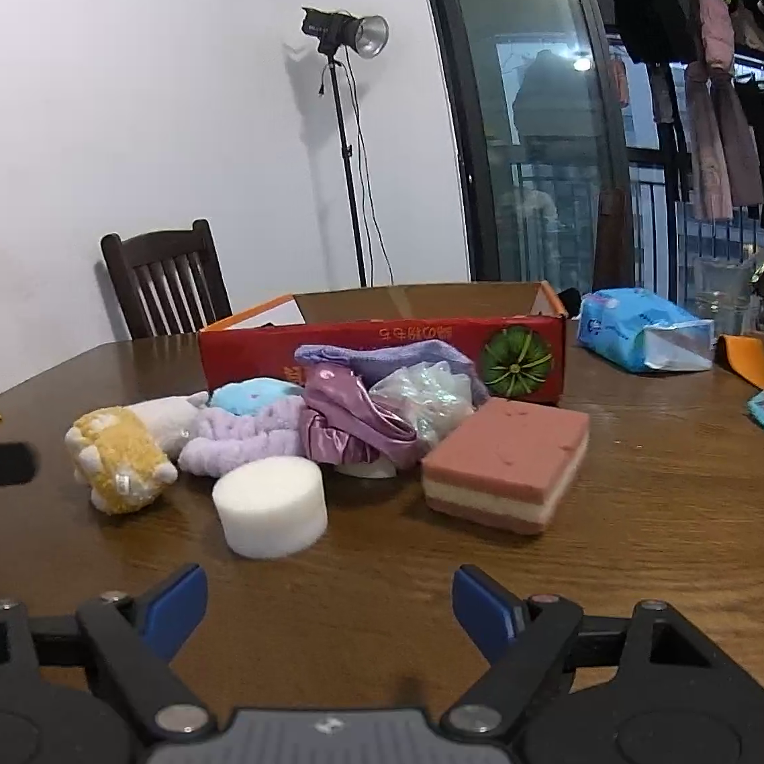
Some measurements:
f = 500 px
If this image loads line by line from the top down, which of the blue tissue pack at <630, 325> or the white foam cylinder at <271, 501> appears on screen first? The blue tissue pack.
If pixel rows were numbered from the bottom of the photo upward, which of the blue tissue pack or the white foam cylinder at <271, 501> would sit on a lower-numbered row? The white foam cylinder.
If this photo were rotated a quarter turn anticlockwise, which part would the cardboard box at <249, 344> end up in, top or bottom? Bottom.
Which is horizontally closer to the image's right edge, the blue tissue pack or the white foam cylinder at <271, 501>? The blue tissue pack.
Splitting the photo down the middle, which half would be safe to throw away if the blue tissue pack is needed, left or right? Left.
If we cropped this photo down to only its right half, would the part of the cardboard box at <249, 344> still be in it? No.
